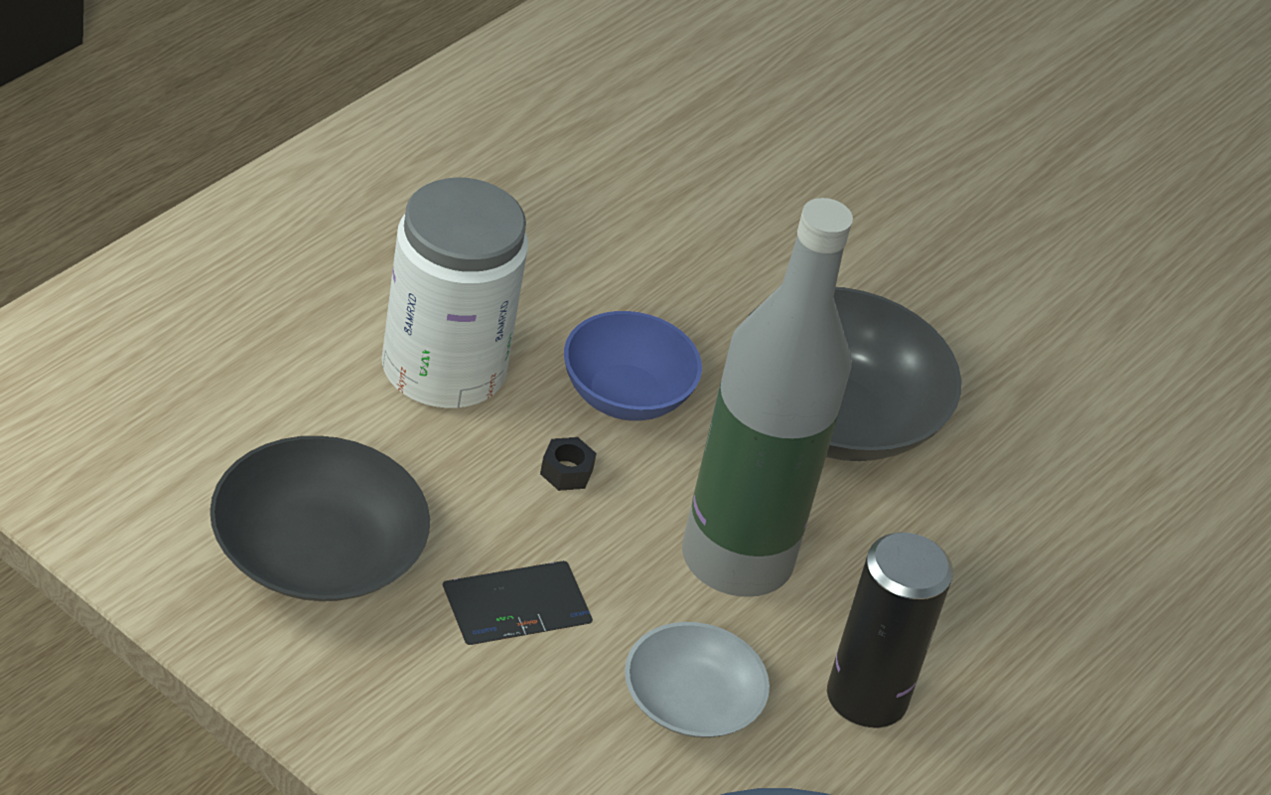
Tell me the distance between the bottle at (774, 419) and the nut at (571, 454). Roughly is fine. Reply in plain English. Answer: Roughly 22 centimeters.
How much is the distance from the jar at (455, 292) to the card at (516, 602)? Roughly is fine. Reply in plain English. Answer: Just about 21 centimeters.
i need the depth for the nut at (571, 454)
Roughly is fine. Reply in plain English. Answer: Maybe 196 centimeters.
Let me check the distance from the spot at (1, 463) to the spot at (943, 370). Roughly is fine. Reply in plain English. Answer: 64 centimeters or so.
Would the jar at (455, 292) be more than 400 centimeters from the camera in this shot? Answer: No
